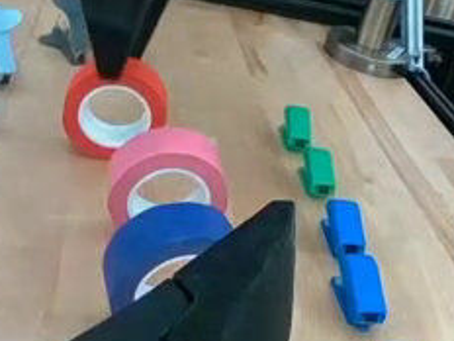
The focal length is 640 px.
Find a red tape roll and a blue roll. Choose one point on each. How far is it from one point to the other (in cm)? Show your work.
Red tape roll: pixel (94, 138), depth ≈ 39.9 cm
Blue roll: pixel (169, 232), depth ≈ 24.9 cm
Difference in the image plane ≈ 8.9 cm
Depth difference = 39.9 − 24.9 = 15.0 cm
Total distance = √(difference in the image plane² + depth difference²) = √(8.9² + 15.0²) = 17.4 cm
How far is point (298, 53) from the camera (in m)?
0.696
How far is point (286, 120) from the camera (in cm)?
50.4
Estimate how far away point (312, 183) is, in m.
0.442
